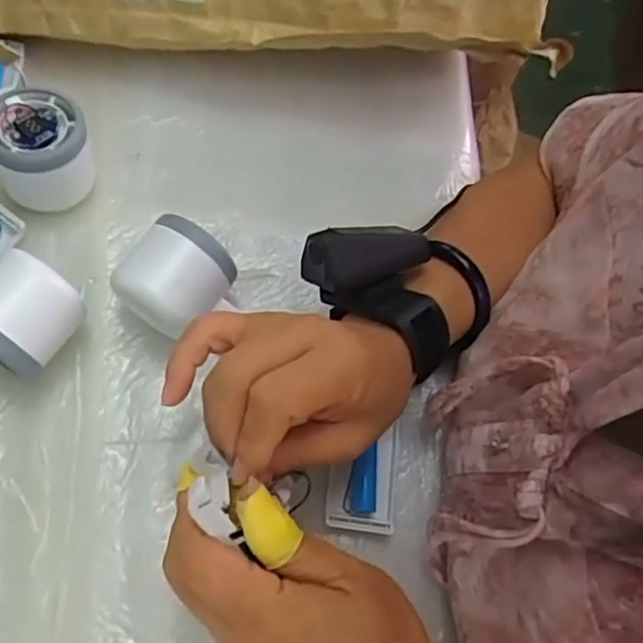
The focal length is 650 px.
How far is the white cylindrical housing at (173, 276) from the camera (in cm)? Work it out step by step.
Endpoints: (212, 236), (141, 318)
True span ≈ 6.4 cm
Span in pixels = sqrt((212 - 141)^2 + (318 - 236)^2) = 108 px
Depth = focal length * true span / span in pixels = 650 * 6.4 / 108 = 38.5 cm
